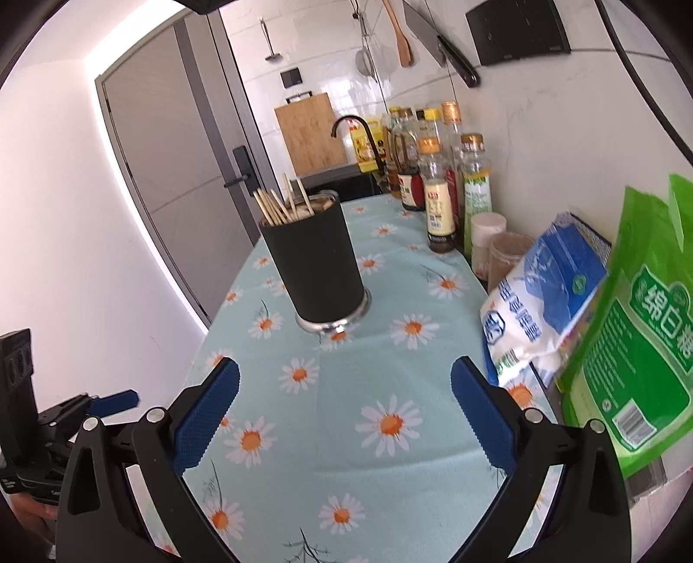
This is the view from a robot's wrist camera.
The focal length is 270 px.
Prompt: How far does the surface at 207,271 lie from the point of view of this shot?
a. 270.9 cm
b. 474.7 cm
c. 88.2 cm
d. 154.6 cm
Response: d.

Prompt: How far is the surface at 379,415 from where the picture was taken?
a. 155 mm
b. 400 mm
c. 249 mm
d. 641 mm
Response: c.

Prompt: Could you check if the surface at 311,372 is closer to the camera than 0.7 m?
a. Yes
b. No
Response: a.

